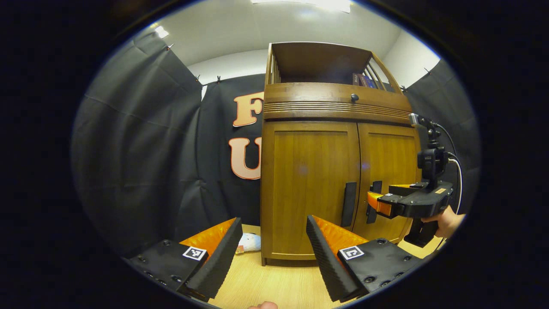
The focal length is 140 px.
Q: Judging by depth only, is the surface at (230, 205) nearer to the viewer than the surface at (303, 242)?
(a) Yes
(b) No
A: b
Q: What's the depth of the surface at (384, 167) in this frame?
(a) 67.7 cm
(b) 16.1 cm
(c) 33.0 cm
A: c
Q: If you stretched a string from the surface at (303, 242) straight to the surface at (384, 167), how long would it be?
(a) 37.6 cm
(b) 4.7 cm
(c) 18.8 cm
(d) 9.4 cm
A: a
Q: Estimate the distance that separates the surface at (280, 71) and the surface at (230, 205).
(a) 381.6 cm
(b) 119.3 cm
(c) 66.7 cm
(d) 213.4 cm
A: b
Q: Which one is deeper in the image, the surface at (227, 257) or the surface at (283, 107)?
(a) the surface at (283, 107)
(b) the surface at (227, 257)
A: a
